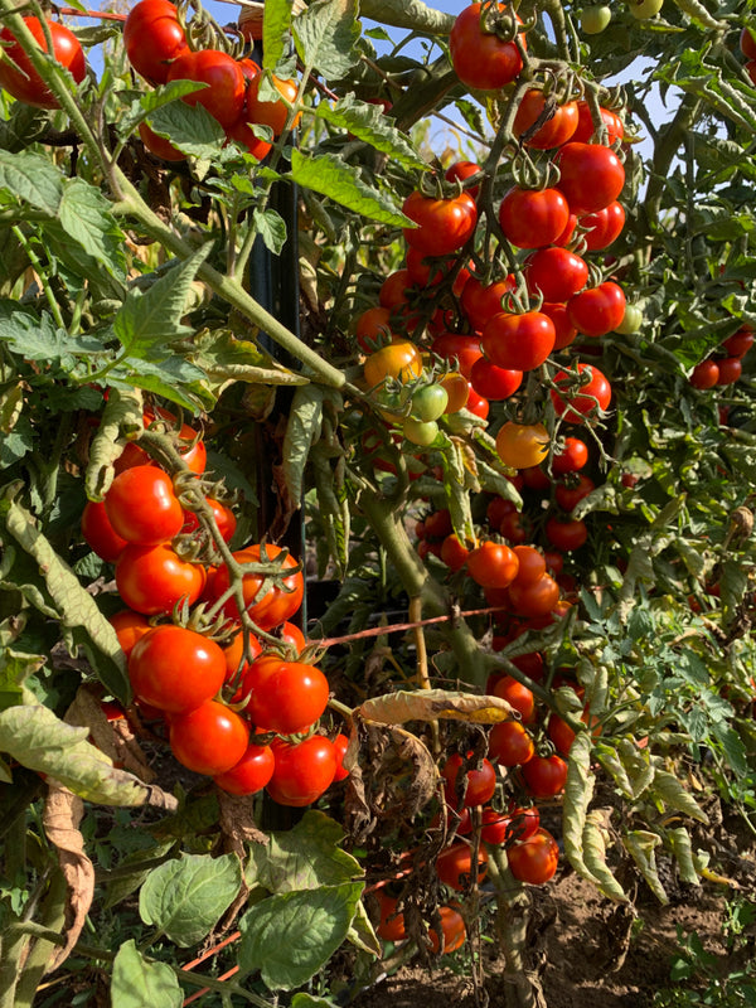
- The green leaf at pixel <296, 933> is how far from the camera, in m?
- 0.479 metres
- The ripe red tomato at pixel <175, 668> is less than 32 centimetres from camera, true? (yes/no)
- no
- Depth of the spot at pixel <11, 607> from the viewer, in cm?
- 48.5 centimetres
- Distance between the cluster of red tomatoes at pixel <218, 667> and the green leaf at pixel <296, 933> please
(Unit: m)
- 0.114 metres
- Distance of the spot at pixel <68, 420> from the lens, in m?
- 0.496 metres
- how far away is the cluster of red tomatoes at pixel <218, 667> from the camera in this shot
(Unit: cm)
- 49.1 centimetres
